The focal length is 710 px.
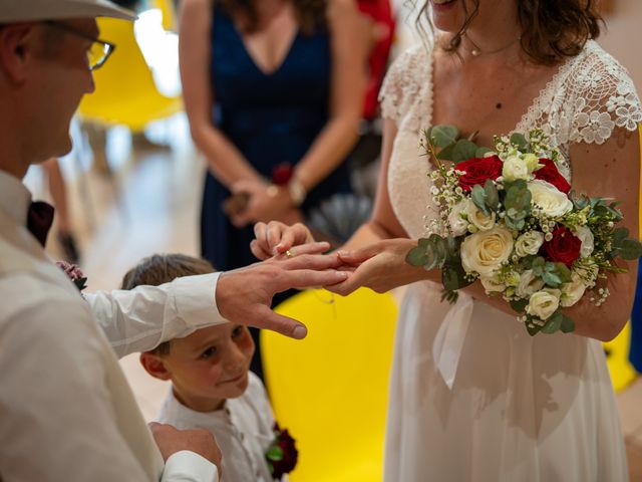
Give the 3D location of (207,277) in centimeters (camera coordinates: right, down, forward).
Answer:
(-21, 7, 129)

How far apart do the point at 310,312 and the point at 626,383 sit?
4.59 ft

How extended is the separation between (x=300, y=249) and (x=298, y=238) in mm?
93

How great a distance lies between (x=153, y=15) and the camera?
4.56 m

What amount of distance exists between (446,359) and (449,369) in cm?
2

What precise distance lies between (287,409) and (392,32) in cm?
279

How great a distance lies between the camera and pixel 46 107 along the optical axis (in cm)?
90

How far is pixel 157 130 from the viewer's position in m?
6.62

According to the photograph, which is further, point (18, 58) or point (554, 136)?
point (554, 136)

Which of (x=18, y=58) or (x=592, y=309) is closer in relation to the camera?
(x=18, y=58)

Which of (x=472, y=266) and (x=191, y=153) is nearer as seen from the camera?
(x=472, y=266)

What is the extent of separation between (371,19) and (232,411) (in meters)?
2.86

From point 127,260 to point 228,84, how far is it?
2043mm

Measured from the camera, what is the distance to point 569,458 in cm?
142

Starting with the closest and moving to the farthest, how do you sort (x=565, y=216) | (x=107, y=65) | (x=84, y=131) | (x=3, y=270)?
(x=3, y=270)
(x=565, y=216)
(x=107, y=65)
(x=84, y=131)

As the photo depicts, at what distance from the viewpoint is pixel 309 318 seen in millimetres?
1868

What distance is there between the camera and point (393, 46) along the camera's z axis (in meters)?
4.71

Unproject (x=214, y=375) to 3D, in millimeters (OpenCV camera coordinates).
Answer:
(-222, 278, 1469)

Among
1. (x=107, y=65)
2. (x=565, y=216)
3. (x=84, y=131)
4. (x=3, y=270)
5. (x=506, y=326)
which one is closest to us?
(x=3, y=270)

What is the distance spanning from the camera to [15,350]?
76 cm

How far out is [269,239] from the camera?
1.41m

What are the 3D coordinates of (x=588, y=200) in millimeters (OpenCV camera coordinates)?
(440, -67, 1165)

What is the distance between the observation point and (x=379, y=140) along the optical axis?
429 centimetres
